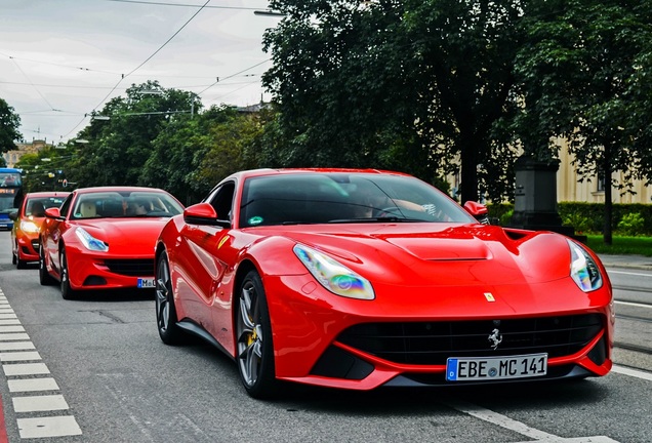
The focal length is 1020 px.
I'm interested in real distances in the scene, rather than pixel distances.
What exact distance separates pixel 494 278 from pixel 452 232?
2.70ft

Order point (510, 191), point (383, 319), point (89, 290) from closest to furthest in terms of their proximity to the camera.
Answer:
point (383, 319)
point (89, 290)
point (510, 191)

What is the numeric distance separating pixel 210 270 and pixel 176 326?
1.41 meters

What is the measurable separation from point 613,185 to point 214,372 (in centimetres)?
3139

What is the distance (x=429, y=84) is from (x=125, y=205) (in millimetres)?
22698

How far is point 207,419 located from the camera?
16.5 ft

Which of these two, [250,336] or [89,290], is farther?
[89,290]

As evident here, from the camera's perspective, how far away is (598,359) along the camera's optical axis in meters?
5.33

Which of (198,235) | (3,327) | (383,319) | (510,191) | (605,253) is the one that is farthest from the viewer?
(510,191)

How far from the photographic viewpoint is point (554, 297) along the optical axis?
5.12m

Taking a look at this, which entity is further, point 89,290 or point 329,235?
point 89,290

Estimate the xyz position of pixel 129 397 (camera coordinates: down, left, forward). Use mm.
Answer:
(985, 1100, 5691)

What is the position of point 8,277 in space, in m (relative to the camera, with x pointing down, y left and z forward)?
(0.92, 5.21, 16.67)

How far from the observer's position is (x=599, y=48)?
96.6 feet

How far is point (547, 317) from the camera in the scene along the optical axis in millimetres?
5039

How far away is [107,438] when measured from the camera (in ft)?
15.2

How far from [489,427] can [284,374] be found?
109 cm

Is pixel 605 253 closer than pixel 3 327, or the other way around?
pixel 3 327

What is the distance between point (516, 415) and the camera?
500 cm

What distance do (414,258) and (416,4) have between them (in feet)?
92.2

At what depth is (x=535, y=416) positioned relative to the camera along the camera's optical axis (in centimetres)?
497

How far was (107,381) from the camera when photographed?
6238 millimetres

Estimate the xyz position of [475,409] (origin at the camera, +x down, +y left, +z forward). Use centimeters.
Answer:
(96, -76, 516)
